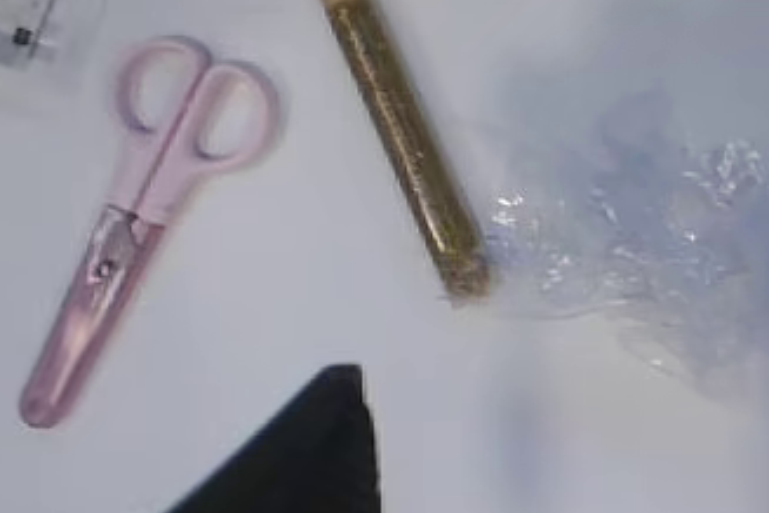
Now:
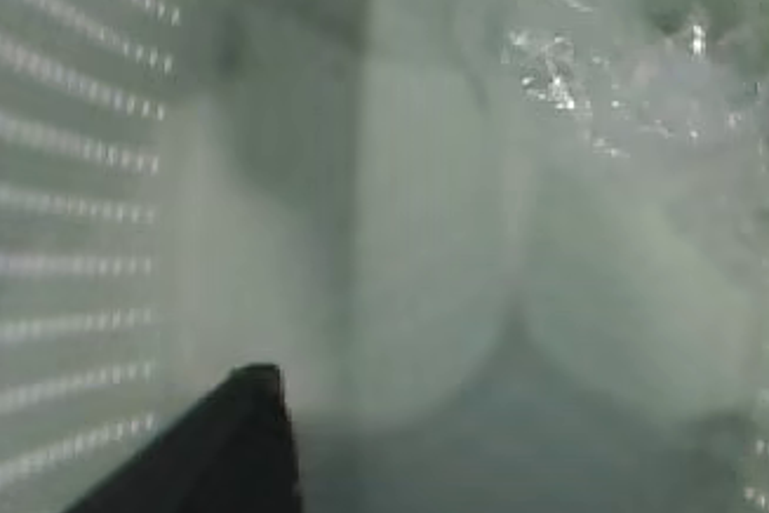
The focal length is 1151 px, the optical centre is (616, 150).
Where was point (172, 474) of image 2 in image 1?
on the gripper
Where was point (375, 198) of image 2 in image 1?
out of view
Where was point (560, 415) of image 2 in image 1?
out of view
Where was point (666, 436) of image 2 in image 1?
out of view
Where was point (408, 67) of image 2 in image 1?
out of view
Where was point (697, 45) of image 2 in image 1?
out of view
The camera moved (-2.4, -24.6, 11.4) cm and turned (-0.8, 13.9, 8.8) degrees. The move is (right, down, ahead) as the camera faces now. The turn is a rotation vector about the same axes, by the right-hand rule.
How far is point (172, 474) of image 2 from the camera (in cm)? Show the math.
Match in image 1: it moves with the camera, so can't triangulate
Depth ≈ 9.3 cm
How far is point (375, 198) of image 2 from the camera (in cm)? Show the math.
Match in image 1: out of view, so can't triangulate
Depth ≈ 24.4 cm
